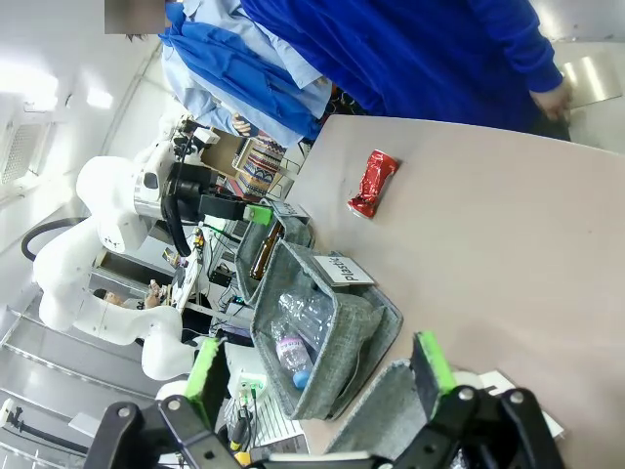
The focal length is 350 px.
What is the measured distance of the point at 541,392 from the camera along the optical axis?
0.892 ft

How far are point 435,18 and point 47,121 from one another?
3209 mm

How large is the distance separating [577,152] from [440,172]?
232 mm

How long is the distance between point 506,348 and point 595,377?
4.37 inches

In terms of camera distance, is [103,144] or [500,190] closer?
[500,190]

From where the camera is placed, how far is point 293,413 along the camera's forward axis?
479 mm

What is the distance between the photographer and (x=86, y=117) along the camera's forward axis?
10.680ft

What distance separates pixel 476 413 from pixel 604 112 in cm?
148.7

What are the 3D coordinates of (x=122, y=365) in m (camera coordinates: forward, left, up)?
(3.599, 2.255, -1.476)

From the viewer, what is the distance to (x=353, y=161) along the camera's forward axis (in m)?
0.793

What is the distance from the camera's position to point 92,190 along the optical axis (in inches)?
19.61

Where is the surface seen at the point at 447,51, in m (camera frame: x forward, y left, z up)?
(0.541, -0.242, 0.341)

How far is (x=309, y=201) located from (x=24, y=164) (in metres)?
2.814

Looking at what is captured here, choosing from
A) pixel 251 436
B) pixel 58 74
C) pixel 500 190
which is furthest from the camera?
pixel 58 74

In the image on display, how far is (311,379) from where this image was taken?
0.461 metres

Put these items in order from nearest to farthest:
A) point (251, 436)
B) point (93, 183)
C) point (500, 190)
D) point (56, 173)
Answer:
point (500, 190) → point (93, 183) → point (251, 436) → point (56, 173)

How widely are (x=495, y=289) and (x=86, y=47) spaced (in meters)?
3.596

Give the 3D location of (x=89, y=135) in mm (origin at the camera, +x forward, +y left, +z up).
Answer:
(3590, 2730, 1292)

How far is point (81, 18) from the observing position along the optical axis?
2.071 m

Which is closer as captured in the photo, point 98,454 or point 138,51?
point 98,454

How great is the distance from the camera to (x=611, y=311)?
0.238 metres

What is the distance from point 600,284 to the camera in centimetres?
25.8

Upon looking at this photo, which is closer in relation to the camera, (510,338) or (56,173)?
(510,338)
